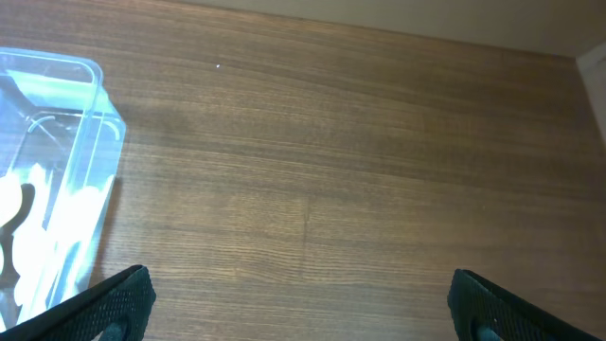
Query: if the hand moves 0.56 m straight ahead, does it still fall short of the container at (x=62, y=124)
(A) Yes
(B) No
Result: B
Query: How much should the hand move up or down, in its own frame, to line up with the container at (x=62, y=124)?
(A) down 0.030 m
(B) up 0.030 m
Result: A
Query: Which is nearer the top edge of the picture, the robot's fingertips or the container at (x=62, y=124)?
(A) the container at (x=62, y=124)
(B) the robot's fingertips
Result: A
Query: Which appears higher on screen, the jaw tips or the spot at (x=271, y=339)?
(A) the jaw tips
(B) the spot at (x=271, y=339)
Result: A
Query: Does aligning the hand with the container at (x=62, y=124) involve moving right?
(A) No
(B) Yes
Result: A
